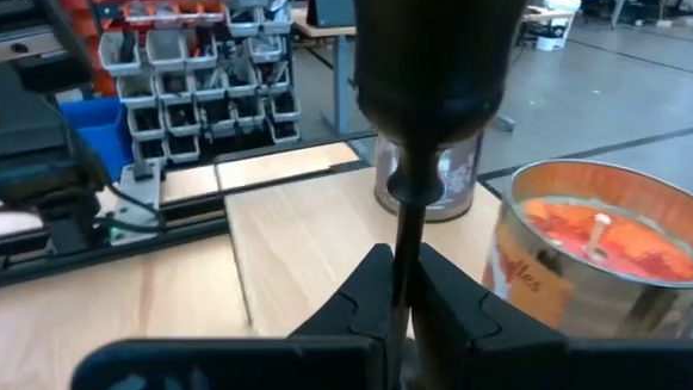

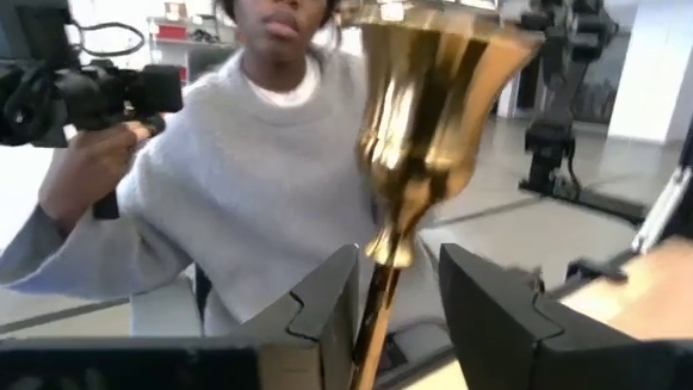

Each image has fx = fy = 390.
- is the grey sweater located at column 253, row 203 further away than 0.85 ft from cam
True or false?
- true
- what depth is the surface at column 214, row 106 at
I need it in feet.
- 1.4 ft
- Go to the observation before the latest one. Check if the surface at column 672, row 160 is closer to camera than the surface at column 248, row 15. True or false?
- false
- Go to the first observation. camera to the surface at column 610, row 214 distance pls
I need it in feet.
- 0.5 ft
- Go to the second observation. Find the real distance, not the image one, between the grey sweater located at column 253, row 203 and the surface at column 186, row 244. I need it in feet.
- 0.3 ft
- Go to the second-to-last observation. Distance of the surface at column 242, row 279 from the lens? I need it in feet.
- 0.8 ft
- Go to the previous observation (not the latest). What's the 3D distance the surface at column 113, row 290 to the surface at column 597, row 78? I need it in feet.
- 14.5 ft
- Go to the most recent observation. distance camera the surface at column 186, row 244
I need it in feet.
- 1.4 ft
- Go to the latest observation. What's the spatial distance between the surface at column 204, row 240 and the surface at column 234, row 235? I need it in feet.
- 0.1 ft
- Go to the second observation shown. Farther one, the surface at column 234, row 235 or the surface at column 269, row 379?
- the surface at column 234, row 235
